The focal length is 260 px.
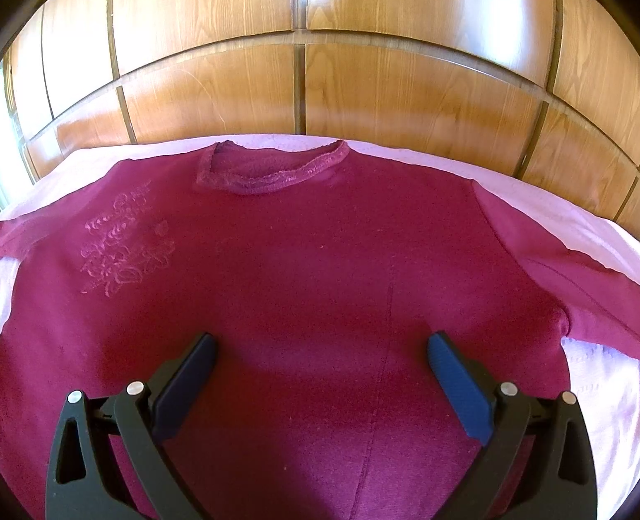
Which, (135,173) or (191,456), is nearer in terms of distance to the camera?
(191,456)

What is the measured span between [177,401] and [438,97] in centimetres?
42.2

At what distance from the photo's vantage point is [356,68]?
0.282 metres

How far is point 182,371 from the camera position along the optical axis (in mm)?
77

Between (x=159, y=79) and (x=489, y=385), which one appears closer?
(x=489, y=385)

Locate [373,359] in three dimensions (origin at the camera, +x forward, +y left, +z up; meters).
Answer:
(0.110, -0.025, -0.046)

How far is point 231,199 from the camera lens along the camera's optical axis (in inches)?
7.29

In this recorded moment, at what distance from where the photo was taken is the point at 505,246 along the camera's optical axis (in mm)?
159

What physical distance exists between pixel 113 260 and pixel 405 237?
210mm

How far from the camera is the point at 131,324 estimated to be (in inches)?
4.46

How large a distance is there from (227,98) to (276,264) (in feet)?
1.188

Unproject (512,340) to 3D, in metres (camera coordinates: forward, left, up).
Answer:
(0.112, -0.113, -0.047)

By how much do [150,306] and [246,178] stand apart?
0.130 m

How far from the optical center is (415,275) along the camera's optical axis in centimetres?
14.2

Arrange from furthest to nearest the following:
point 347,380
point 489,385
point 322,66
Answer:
point 322,66
point 347,380
point 489,385

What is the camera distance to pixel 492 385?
0.065 metres

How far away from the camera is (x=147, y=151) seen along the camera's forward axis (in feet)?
1.144

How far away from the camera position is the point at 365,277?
0.141 m

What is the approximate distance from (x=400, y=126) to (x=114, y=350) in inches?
16.50

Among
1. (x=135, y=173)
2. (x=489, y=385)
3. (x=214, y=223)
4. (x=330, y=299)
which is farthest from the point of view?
(x=135, y=173)

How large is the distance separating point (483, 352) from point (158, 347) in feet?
0.565

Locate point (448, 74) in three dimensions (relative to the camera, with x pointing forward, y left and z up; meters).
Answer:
(0.253, -0.183, 0.263)

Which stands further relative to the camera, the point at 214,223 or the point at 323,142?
the point at 323,142
